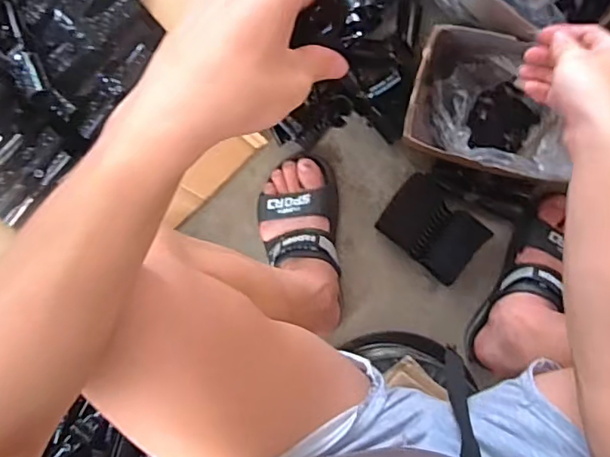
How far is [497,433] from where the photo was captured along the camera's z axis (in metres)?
0.491

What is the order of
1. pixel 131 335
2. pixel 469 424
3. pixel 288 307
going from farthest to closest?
pixel 288 307 → pixel 469 424 → pixel 131 335

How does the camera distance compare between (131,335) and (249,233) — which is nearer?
(131,335)

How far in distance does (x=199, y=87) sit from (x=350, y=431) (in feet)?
1.178

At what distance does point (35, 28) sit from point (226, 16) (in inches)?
18.09

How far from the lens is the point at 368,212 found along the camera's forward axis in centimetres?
75.5

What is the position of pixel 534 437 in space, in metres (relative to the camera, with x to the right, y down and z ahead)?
(0.206, 0.188, 0.478)

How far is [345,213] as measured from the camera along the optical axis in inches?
30.04

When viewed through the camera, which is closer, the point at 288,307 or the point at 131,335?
the point at 131,335

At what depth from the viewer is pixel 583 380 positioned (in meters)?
0.399

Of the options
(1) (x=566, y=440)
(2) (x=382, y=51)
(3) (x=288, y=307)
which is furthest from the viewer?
(2) (x=382, y=51)

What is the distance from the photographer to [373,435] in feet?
1.630

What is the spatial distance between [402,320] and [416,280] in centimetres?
6.2

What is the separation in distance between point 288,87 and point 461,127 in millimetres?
440

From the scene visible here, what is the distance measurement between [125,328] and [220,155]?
437mm

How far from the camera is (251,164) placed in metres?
0.754

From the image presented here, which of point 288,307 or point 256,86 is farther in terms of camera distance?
point 288,307

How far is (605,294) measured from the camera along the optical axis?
39.7 centimetres

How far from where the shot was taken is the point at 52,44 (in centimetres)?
60.5

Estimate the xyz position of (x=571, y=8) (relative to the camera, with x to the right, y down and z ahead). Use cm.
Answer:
(34.6, -28.6, 69.5)

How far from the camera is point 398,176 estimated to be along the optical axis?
73.6 cm

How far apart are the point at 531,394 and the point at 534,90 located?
29.7cm

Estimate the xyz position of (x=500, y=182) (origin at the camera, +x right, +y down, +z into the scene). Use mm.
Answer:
(262, -63, 716)
